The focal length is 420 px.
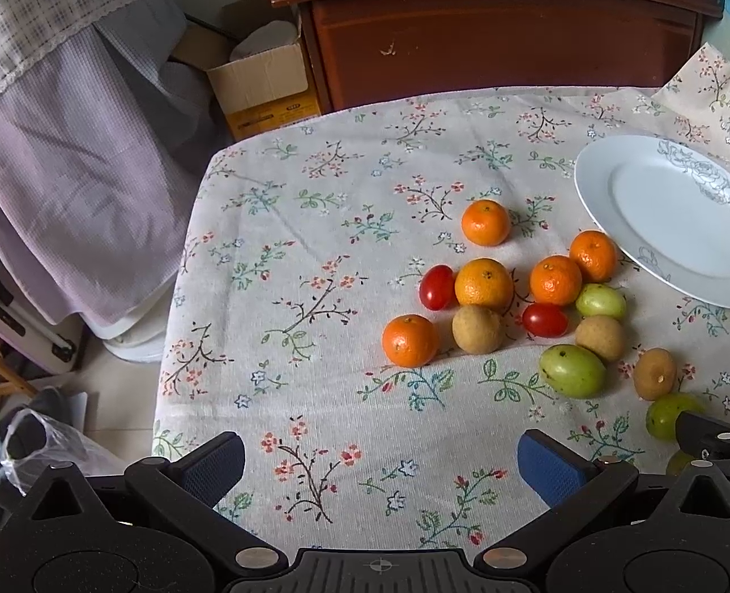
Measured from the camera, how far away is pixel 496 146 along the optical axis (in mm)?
352

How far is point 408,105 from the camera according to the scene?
0.402 meters

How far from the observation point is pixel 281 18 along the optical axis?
0.647 meters

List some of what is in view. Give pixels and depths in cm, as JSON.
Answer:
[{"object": "cardboard box", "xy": [263, 84], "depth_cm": 48.5}, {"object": "oranges", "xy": [410, 340], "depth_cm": 21.6}, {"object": "brown wooden cabinet", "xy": [495, 28], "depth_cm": 34.1}]

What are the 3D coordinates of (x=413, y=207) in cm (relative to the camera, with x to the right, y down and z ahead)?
(3.6, -6.8, 31.5)

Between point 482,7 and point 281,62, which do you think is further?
point 281,62

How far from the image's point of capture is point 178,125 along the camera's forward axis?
0.482 metres

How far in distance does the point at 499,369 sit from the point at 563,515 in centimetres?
15.8

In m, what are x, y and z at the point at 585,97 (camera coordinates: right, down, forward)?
(0.243, -0.231, 0.393)

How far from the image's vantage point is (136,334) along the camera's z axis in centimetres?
62.4

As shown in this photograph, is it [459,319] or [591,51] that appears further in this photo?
[591,51]

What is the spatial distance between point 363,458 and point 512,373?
9.2cm

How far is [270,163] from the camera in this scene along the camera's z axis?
38.5cm

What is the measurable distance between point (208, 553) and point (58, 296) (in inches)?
26.04

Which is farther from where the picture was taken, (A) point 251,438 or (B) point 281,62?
(B) point 281,62

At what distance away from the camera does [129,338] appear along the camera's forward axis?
2.073ft

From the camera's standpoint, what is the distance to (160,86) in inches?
16.53

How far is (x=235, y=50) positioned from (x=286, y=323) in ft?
1.902
